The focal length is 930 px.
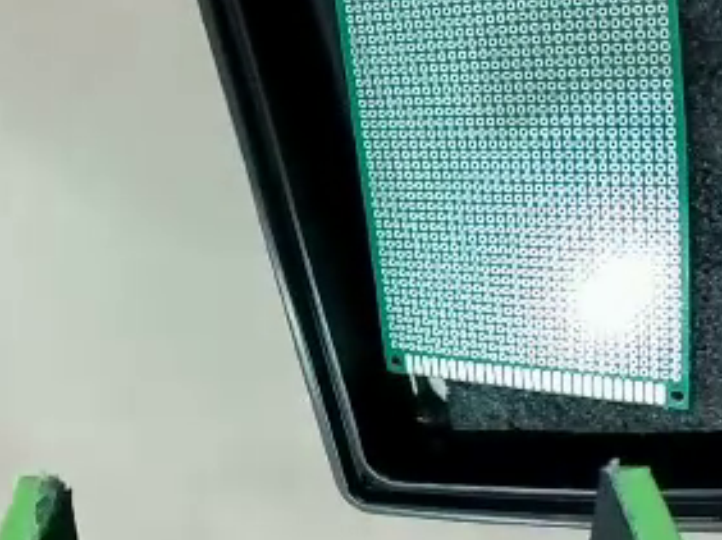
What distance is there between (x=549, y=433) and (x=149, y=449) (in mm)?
158

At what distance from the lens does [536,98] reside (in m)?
0.197

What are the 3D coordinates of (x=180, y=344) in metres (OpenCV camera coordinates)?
(-0.058, 0.024, 0.294)

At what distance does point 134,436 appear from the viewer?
323 mm

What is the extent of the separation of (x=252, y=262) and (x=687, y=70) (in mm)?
138

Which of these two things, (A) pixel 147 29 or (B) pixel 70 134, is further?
(B) pixel 70 134

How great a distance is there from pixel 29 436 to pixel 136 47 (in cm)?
18.2

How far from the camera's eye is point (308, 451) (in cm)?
28.3

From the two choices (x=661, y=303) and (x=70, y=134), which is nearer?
(x=661, y=303)

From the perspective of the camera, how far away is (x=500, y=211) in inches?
8.27

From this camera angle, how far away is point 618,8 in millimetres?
181

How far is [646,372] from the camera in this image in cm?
20.7

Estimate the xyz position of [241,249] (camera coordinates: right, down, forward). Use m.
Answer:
(-0.035, -0.006, 0.266)

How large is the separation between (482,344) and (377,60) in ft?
0.241

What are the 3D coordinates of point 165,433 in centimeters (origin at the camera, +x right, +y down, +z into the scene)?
(-6.8, 5.8, 31.4)

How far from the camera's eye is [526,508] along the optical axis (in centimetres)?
21.7

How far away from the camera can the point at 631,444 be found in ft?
0.700

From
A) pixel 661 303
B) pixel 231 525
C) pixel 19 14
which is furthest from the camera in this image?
pixel 231 525

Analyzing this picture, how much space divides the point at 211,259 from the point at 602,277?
122mm

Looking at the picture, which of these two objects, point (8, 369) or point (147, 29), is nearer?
point (147, 29)

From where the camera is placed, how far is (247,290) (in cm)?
27.2

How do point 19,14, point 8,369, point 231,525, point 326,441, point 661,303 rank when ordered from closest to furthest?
point 661,303, point 326,441, point 19,14, point 231,525, point 8,369

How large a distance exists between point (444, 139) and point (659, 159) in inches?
1.98
